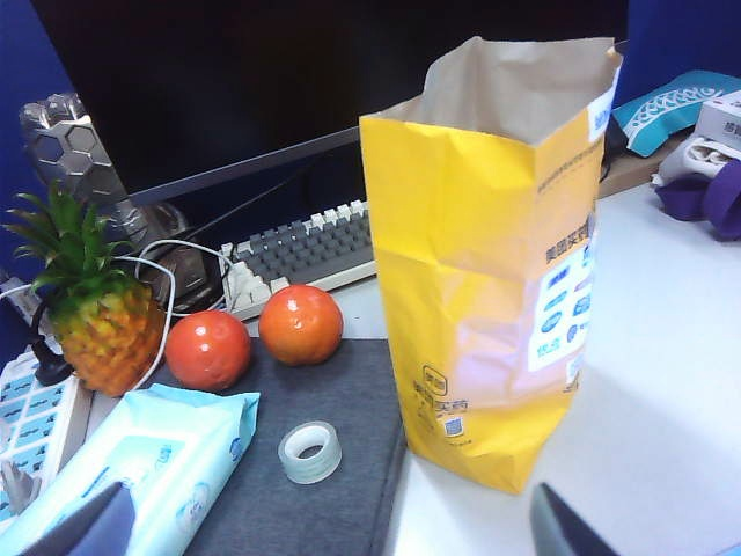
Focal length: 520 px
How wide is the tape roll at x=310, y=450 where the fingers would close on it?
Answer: 46 mm or so.
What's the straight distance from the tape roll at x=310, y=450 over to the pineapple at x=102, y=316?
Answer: About 252 mm, straight-line.
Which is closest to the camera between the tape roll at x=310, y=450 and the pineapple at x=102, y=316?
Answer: The tape roll is closer to the camera.
